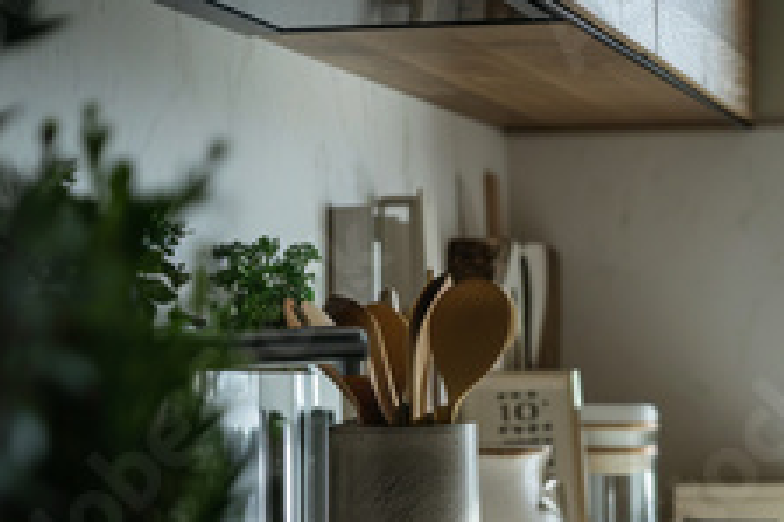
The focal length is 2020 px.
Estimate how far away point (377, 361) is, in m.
1.799
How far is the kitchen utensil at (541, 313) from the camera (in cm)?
244.9
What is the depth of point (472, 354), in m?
1.825
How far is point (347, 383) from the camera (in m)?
1.802
